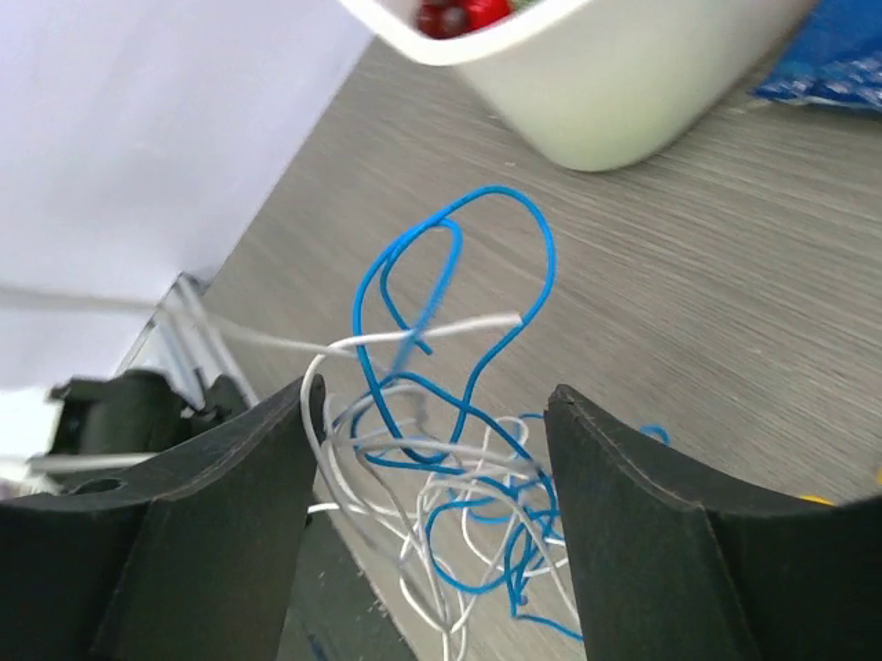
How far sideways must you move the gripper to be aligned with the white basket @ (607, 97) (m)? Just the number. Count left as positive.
-0.084
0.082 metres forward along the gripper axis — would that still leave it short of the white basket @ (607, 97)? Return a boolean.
true
